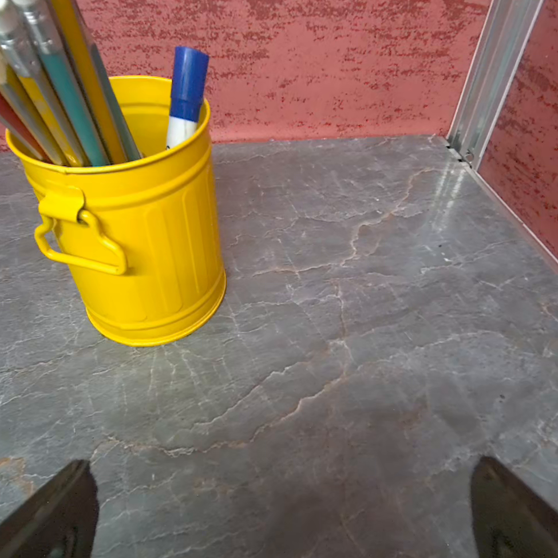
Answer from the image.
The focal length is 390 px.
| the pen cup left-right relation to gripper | left |
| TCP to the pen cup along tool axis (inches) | 4 |
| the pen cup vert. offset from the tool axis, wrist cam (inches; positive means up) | 1 |
